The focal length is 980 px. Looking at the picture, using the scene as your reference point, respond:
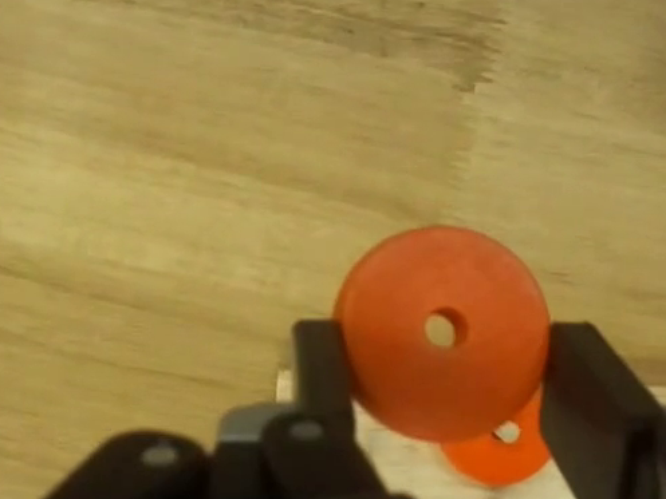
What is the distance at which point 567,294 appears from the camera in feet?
1.051

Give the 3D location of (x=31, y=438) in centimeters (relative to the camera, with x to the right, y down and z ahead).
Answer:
(-9.6, 6.0, 30.4)

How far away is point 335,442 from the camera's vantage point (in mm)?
123

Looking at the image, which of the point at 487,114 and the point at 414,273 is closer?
the point at 414,273

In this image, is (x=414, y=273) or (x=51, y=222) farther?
(x=51, y=222)

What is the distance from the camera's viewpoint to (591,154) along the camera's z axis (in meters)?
0.321

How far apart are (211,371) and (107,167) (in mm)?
72

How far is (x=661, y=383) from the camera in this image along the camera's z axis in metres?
0.322

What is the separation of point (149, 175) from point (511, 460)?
0.142 meters

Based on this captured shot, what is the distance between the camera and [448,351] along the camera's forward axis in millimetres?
165

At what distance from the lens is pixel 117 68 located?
1.010ft

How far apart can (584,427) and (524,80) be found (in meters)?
0.188

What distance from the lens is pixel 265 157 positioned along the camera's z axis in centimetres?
31.2

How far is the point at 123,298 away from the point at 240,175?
2.12 inches

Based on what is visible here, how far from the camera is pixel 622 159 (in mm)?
322

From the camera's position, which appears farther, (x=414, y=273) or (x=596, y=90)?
(x=596, y=90)

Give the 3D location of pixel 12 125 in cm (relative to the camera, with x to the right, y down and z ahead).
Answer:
(-10.1, -3.9, 30.5)
